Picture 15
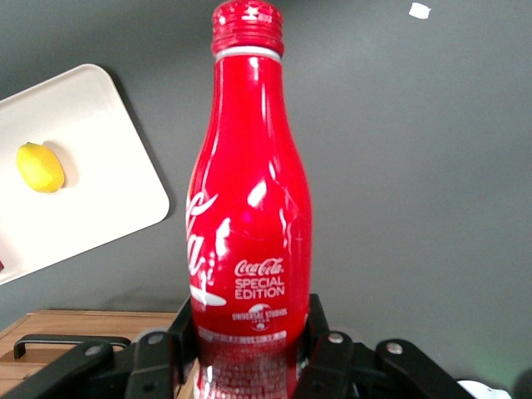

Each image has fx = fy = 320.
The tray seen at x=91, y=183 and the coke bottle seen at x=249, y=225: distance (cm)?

51.5 centimeters

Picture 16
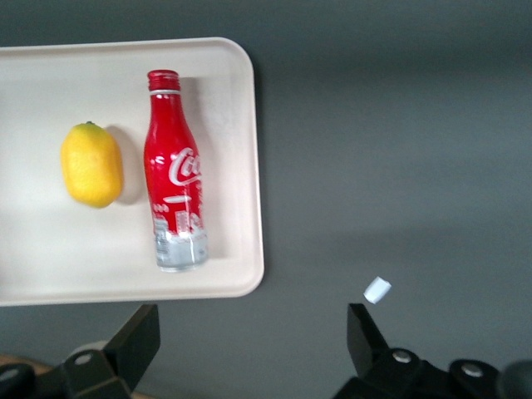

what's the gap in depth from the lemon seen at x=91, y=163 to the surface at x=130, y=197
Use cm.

5.4 centimeters

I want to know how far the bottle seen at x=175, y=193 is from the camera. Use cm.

28.8 centimeters

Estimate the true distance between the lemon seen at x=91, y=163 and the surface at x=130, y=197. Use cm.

6.3 centimeters

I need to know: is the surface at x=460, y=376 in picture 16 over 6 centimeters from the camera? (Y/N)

Y

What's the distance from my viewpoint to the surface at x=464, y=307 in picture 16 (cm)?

37.4 centimeters

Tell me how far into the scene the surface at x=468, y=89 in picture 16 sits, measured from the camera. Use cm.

32.8 centimeters

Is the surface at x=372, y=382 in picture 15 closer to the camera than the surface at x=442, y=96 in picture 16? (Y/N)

Y

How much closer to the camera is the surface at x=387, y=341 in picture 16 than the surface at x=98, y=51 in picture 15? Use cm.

10.5 centimeters

